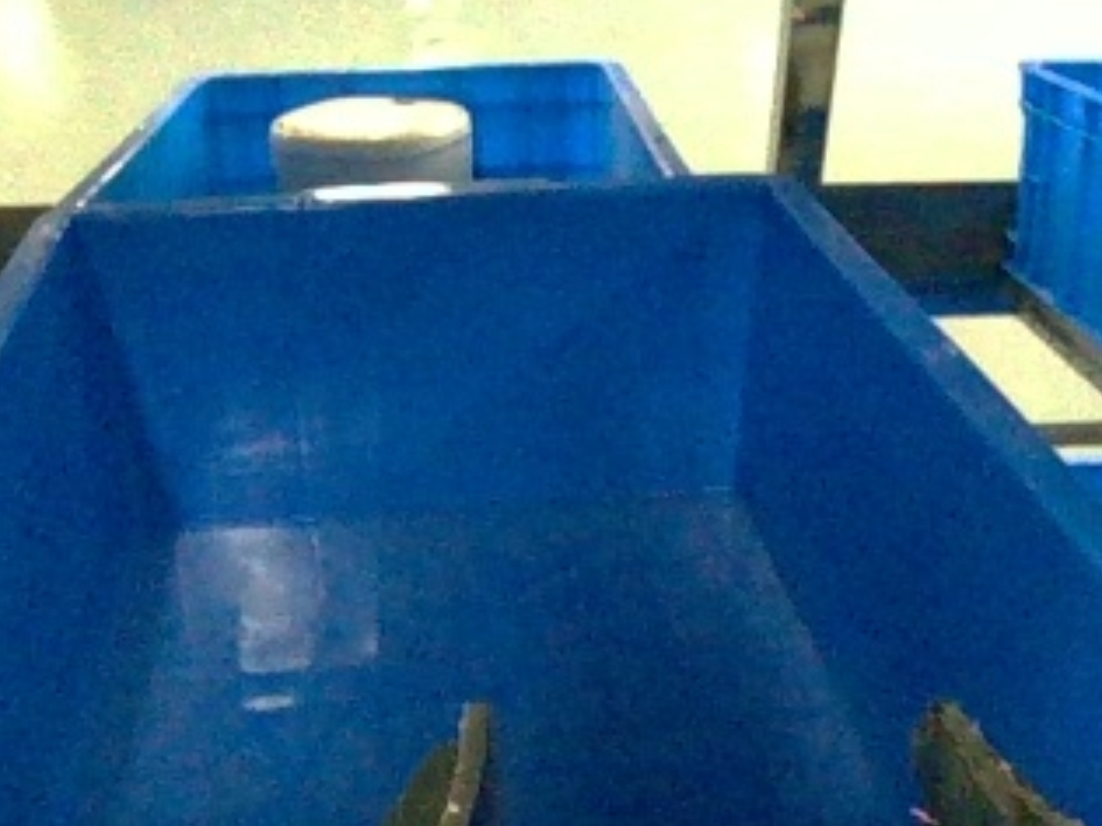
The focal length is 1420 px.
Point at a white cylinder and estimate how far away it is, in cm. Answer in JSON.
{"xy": [348, 141], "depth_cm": 96.8}
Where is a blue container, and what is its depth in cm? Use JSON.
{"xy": [362, 467], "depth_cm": 72.5}
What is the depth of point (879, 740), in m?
0.550
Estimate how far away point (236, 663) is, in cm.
64.0
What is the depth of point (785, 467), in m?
0.659
